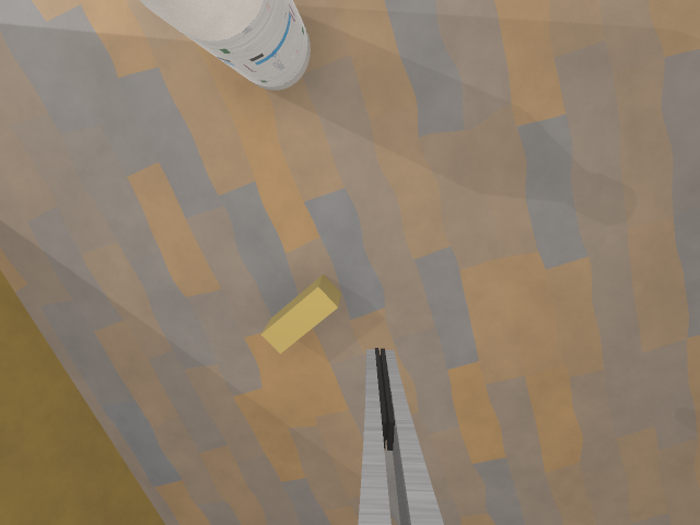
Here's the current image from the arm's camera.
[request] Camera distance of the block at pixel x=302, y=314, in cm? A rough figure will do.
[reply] Approximately 33 centimeters
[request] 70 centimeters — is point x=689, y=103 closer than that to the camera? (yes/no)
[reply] Yes
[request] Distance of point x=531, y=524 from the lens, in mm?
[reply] Approximately 443 millimeters
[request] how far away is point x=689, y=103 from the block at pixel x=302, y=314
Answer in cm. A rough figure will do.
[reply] Approximately 40 centimeters
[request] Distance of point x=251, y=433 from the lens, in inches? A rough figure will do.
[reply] Approximately 17 inches
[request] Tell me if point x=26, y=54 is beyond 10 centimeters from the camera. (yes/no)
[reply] Yes
